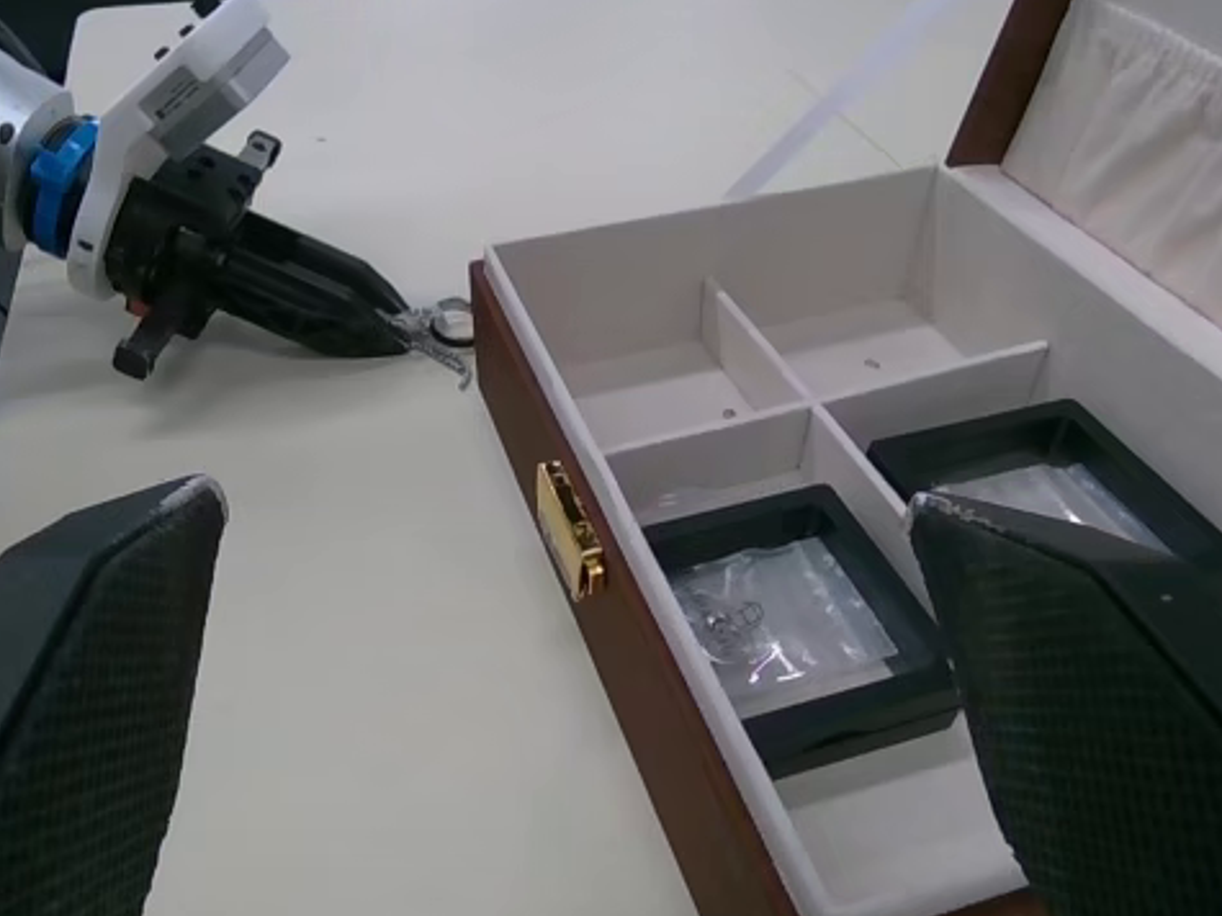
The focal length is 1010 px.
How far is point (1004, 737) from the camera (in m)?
0.09
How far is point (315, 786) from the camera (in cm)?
24.0
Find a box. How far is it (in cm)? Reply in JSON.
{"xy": [811, 721], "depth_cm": 22.3}
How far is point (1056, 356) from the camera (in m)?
0.30
